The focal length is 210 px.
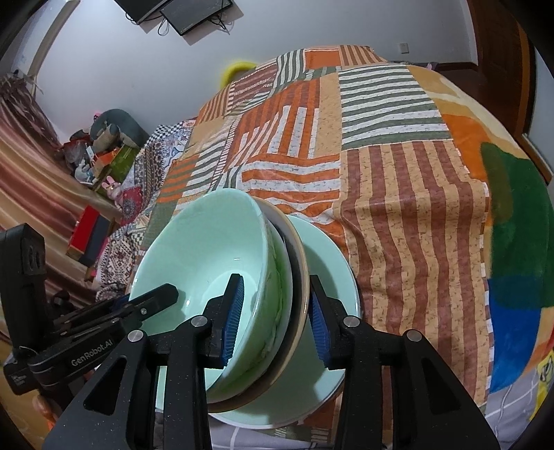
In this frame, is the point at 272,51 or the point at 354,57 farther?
the point at 272,51

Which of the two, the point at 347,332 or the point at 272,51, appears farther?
the point at 272,51

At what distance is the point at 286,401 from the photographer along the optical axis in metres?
0.110

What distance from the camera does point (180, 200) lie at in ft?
1.192

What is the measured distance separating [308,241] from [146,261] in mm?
138

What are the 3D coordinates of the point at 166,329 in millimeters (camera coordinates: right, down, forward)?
(-85, 80, 146)

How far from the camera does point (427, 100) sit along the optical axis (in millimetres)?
173

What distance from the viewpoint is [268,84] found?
0.540 meters

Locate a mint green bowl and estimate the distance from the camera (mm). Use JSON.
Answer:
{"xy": [201, 249], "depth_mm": 166}

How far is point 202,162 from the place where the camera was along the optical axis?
38.4 cm

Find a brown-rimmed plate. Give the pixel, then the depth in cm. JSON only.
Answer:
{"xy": [301, 263], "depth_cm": 10.3}

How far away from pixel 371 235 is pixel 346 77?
29.3 cm

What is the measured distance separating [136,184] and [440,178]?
108.1 centimetres

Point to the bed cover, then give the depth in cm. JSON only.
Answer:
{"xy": [416, 173], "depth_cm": 15.2}

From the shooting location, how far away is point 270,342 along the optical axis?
8.4 centimetres

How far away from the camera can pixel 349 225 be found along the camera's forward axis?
0.158 metres

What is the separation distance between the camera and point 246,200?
0.387 feet

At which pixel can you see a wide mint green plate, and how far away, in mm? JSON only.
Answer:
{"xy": [329, 263], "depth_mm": 143}

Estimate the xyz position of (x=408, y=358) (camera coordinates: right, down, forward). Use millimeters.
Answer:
(47, 44, 52)

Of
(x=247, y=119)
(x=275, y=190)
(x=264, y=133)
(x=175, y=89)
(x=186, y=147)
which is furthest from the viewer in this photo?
(x=175, y=89)

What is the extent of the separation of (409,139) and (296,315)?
0.199m
